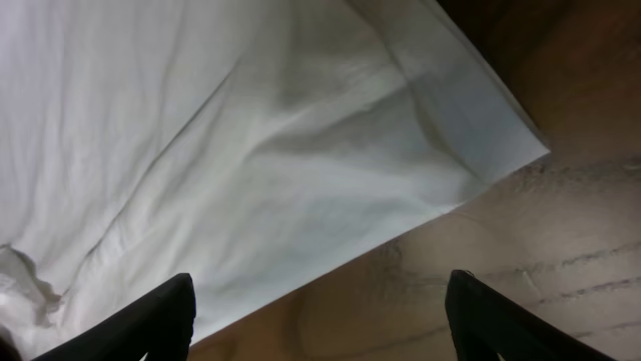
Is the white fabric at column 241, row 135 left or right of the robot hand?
My answer: left.
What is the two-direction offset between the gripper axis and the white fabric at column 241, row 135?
Move 0.038m to the left and 0.023m up.
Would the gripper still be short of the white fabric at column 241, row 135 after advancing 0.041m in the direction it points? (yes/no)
yes
